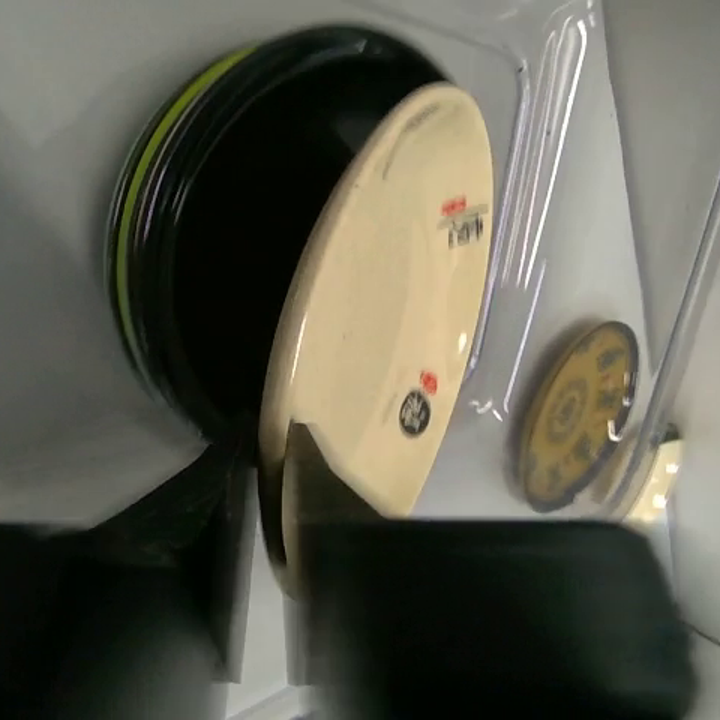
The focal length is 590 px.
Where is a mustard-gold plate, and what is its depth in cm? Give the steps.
Position in the image: (578, 413)
Edges: (531, 502), (621, 322)
Span in pixels = √((621 − 531)² + (502 − 322)²) = 201 px
True span ≈ 15.1 cm
Depth = focal length × true span / span in pixels = 590 × 15.1 / 201 = 44.3 cm
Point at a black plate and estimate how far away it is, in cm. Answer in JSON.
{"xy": [218, 255], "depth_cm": 18.3}
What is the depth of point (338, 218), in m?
0.13
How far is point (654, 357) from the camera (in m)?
0.51
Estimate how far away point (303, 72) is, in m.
0.18
